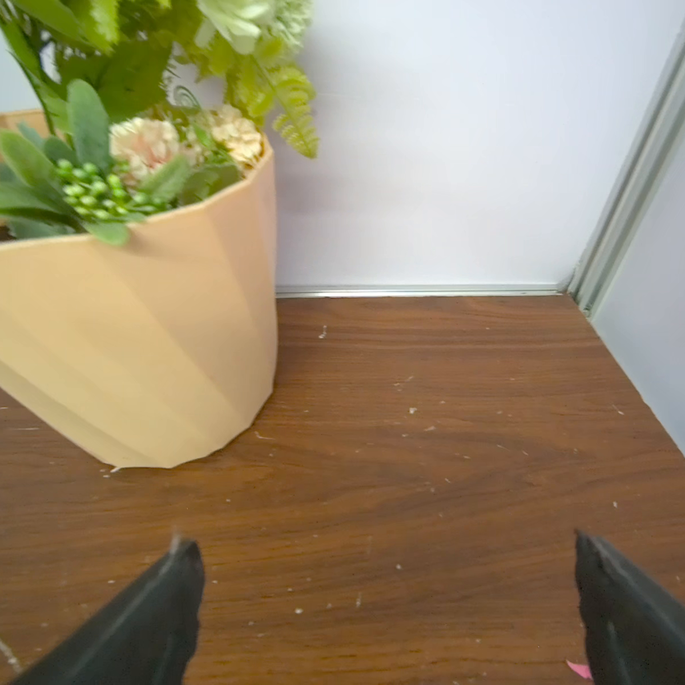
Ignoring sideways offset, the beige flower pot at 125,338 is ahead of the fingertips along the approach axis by 10.7 cm.
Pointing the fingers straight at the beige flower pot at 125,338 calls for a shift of 12.5 cm left and 0.6 cm up.
